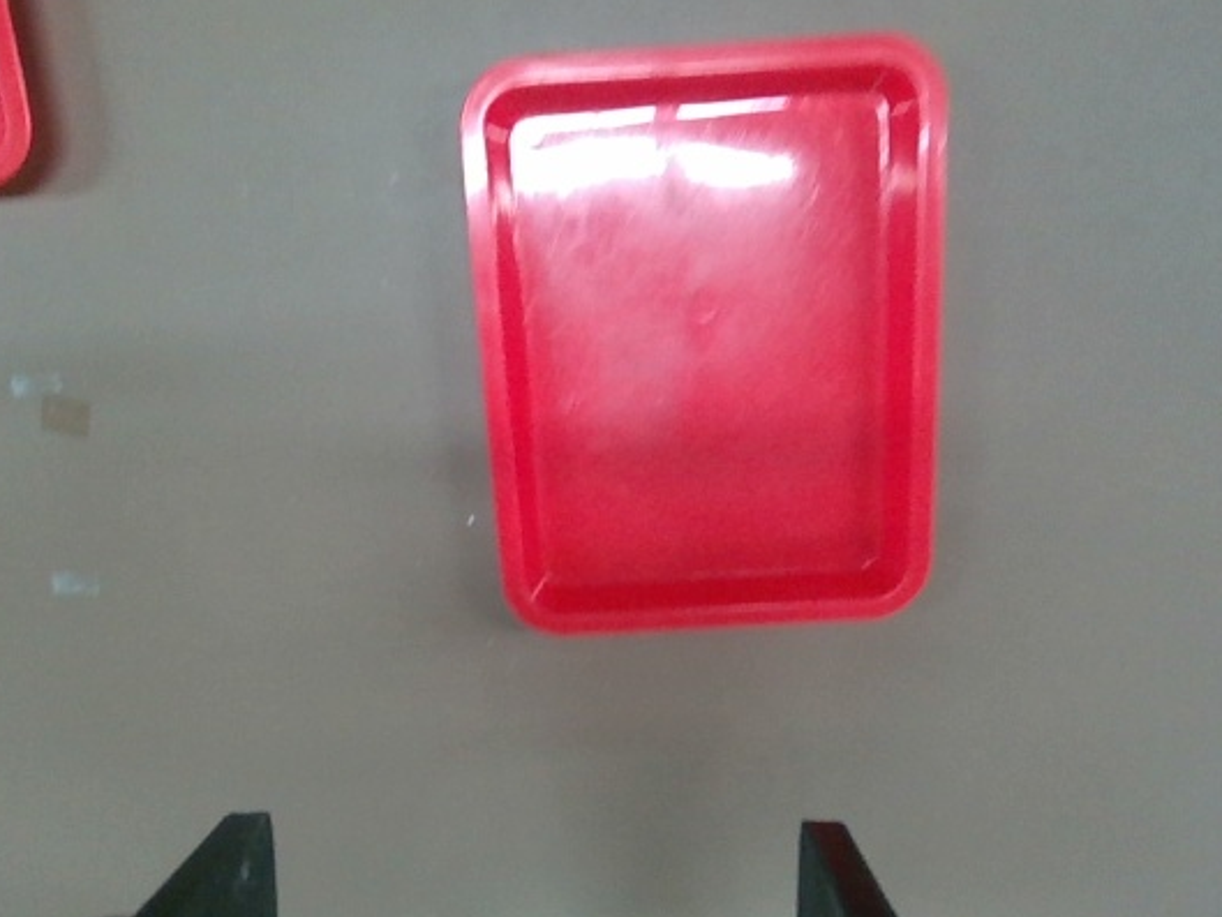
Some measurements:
Before I do anything, I need to know how wide the red tray is. Use centimetres. No need to be exact.
Answer: 26
What's the depth of the red tray in this frame? Use centimetres. No need to be exact.
Answer: 52
